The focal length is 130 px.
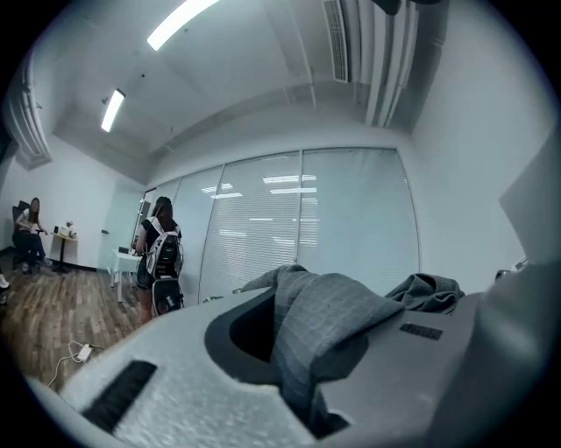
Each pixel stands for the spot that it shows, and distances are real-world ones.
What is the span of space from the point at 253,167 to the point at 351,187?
1.127m

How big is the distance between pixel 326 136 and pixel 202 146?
215.9 centimetres

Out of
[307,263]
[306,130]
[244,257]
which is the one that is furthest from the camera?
[306,130]

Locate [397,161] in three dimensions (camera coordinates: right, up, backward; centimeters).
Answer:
(124.4, 65.5, -104.4)

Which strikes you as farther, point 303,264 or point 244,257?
point 244,257

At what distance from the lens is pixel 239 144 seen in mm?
1734

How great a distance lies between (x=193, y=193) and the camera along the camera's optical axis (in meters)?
1.787

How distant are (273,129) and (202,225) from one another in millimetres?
1627

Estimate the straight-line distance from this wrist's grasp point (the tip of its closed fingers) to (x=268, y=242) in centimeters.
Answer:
112.1

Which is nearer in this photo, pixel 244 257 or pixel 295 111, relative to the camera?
pixel 244 257

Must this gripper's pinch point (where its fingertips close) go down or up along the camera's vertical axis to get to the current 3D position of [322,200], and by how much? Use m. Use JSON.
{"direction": "up", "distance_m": 0.260}

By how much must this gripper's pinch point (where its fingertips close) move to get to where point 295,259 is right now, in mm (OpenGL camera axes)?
(128, -256, -980)

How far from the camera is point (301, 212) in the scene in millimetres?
1203

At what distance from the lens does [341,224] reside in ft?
3.519

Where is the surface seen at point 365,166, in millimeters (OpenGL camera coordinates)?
(869, 571, -1135)

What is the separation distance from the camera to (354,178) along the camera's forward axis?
1139mm

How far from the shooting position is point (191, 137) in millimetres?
2352

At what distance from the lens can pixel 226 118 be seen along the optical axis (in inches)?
78.97

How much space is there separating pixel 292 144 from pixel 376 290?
5.656 feet

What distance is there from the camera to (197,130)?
86.58 inches

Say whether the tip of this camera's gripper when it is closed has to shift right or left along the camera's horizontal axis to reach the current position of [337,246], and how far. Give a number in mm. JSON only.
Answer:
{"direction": "right", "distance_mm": 467}

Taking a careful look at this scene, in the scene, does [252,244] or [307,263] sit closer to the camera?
[307,263]

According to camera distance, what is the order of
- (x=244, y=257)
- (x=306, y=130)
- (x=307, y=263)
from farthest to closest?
(x=306, y=130) → (x=244, y=257) → (x=307, y=263)

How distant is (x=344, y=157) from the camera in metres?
1.226

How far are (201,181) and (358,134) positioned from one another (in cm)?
222.9

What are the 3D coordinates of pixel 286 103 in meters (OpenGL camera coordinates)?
(0.105, 1.962, -1.722)

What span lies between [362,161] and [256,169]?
118.5 centimetres
